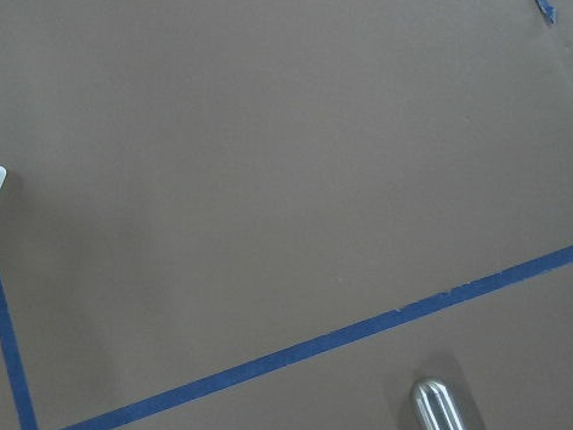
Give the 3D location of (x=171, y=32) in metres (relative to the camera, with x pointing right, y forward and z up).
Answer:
(-0.079, 0.383, 0.125)

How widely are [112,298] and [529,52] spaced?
31.7 centimetres

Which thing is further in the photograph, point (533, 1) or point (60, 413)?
point (533, 1)

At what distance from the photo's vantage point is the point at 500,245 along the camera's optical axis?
35.5 cm

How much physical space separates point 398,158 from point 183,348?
0.593 ft

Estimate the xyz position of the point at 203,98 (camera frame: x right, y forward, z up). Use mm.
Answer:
(-56, 375, 78)

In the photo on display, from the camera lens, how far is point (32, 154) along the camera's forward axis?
0.37 meters

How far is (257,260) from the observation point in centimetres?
35.8

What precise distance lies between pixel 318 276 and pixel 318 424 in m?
0.09

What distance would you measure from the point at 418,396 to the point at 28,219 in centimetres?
26.7

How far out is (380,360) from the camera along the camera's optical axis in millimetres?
347

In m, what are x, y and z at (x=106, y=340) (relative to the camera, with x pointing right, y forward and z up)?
(-0.111, 0.352, -0.077)

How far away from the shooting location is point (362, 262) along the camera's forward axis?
356 millimetres

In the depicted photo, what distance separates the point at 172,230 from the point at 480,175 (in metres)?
0.20

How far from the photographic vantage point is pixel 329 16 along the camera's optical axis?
0.38 metres

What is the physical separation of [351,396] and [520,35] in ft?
0.86

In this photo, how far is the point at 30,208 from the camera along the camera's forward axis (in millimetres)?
366

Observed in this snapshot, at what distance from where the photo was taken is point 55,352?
1.155 ft

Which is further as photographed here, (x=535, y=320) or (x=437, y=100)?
(x=437, y=100)

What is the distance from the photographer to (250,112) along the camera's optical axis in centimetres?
37.3

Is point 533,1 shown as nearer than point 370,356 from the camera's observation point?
No
